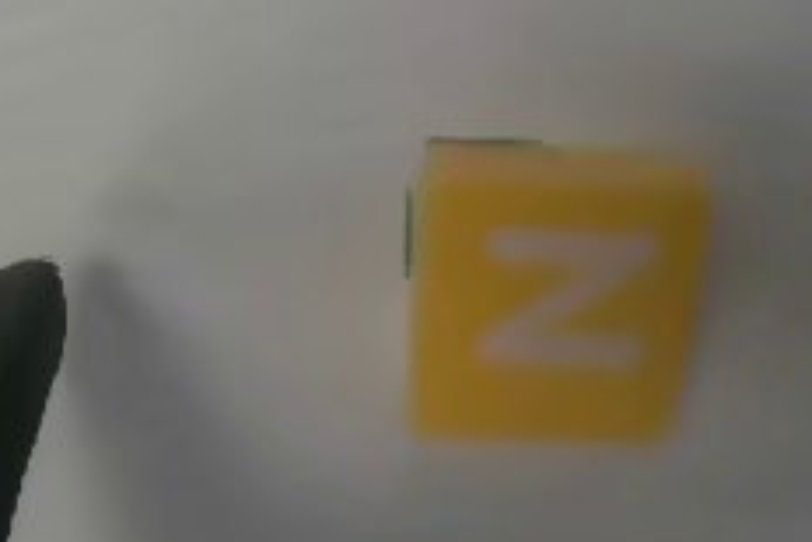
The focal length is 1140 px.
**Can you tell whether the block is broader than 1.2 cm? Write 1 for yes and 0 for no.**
1

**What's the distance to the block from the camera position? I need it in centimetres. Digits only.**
11.5

